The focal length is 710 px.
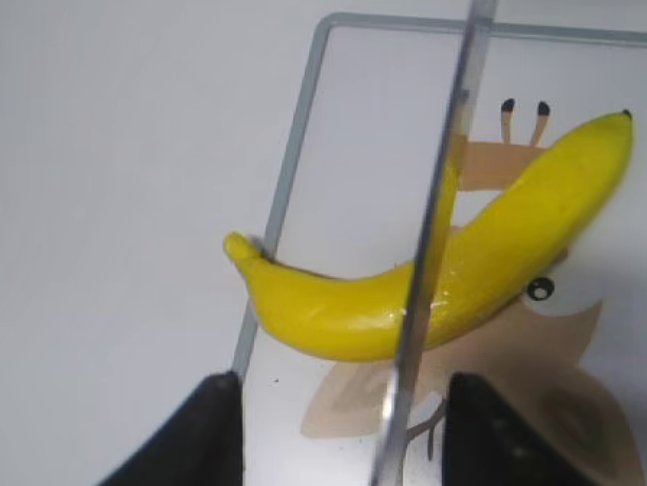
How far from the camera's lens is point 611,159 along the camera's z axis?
28.0 centimetres

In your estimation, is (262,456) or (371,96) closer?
(262,456)

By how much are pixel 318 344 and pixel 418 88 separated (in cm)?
13.5

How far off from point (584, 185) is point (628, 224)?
38 millimetres

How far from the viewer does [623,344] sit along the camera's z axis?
28.8 cm

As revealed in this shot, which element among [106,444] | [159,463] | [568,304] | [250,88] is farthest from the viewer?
[250,88]

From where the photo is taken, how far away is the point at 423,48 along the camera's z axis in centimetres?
34.5

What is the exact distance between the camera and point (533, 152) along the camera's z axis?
317 mm

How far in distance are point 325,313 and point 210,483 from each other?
196 millimetres

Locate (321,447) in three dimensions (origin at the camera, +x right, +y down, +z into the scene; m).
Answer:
(-0.001, 0.088, 0.307)

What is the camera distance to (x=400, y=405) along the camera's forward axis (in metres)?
0.303

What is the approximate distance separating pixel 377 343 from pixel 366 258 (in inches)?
2.11

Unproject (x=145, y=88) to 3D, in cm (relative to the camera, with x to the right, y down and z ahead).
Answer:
(-9.6, -8.3, 38.1)

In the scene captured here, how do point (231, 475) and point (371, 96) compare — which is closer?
point (231, 475)

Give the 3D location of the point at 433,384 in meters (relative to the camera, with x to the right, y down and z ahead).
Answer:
(0.047, 0.060, 0.301)

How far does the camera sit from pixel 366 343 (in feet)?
0.935

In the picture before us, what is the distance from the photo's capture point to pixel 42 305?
1.198 ft

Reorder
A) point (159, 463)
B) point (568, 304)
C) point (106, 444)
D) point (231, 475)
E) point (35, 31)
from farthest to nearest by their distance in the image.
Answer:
point (35, 31) > point (106, 444) > point (568, 304) > point (231, 475) > point (159, 463)

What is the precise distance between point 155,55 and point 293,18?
0.259 feet

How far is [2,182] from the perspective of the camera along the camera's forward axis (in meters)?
0.390

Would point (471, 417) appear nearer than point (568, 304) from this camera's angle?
Yes

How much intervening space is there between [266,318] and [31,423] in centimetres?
14.1

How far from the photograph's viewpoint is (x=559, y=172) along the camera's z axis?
11.00 inches
